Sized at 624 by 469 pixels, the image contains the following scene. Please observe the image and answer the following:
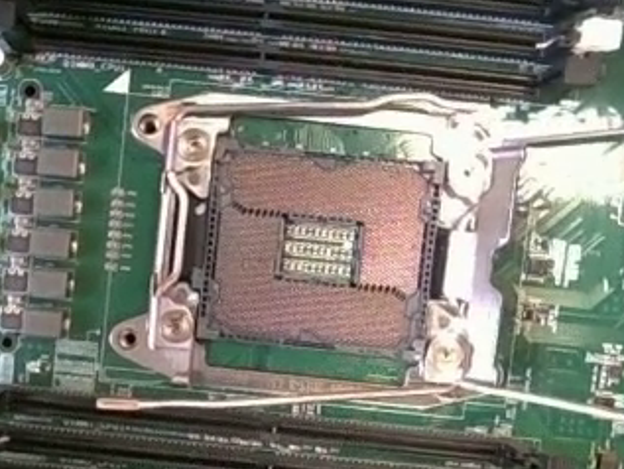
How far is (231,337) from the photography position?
20.1cm

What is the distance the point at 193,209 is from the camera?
0.203 meters

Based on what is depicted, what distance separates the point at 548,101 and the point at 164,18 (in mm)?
100

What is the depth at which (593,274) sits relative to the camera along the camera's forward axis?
0.703 feet

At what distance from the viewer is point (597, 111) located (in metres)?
0.217

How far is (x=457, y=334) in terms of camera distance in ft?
0.671

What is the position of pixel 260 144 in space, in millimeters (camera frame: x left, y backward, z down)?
(14, -207, -23)

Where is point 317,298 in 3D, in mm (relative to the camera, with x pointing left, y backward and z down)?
(-1, -204, 17)

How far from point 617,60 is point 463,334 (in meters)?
0.082

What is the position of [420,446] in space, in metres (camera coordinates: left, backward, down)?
(-0.028, -0.203, 0.055)

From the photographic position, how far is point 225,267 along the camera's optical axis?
0.202m

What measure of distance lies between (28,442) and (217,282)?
65 mm

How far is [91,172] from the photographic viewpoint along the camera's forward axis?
0.202m

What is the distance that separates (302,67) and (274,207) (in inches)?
1.42

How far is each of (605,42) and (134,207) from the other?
121 millimetres

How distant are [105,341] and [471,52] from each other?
121mm

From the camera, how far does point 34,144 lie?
0.200 meters

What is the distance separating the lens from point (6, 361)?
196mm
